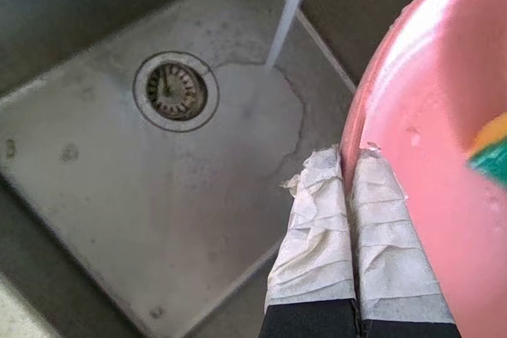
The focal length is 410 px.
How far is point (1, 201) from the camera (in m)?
0.44
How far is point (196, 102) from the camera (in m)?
0.60
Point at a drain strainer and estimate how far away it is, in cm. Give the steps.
Position in the image: (175, 82)
Opposite edges: (134, 91), (218, 91)
Span in the image = 218 - 134 = 84 px
True span ≈ 11.7 cm
Distance from the camera = focal length * true span / span in the image = 410 * 11.7 / 84 = 57.1 cm
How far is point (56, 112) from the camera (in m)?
0.53
